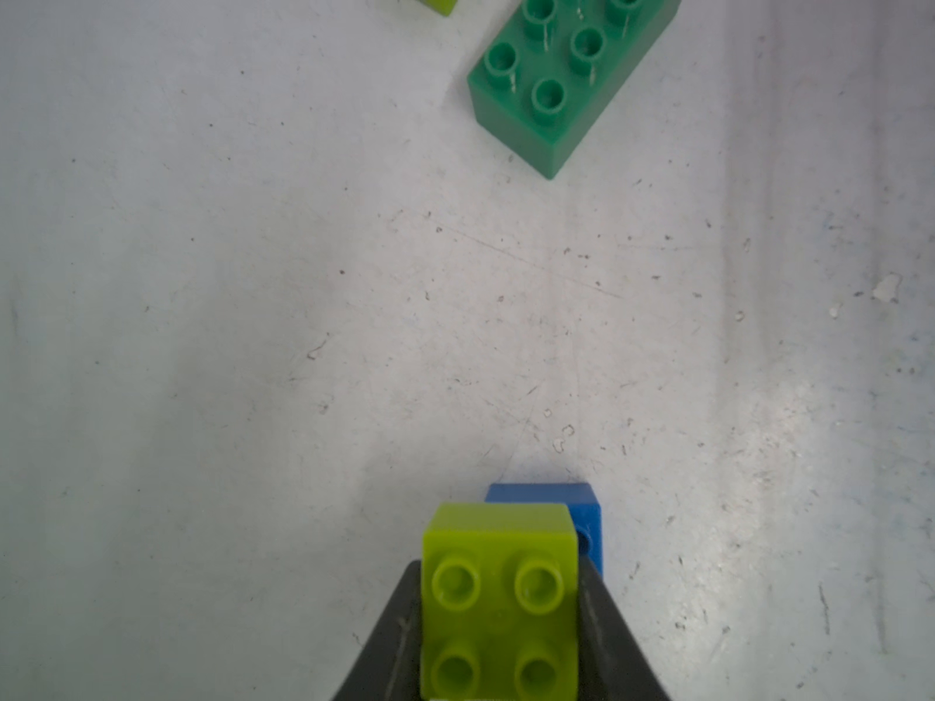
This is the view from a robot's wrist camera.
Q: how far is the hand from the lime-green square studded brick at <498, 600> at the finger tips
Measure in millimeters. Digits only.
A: 24
